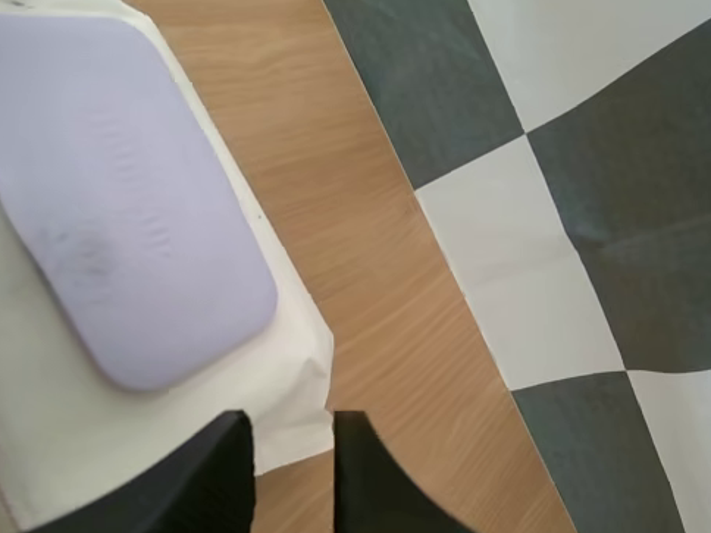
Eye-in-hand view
Operator: What's the depth of point (x=683, y=85) in this frame? Tell me briefly.
Robot: Its depth is about 10.1 inches.
Operator: The lid located at (x=109, y=198) is it farther from camera than point (x=362, y=147)?
Robot: No
Operator: Please determine how far apart the lid located at (x=109, y=198) and point (x=641, y=516) are. Tell me briefly.
Robot: It comes to 14.3 inches.
Operator: What distance separates point (x=362, y=147) from point (x=354, y=363)? Tell me briefly.
Robot: Just about 5.5 inches.
Operator: Does point (x=476, y=386) lie farther from the camera than point (x=607, y=122)?
Robot: Yes
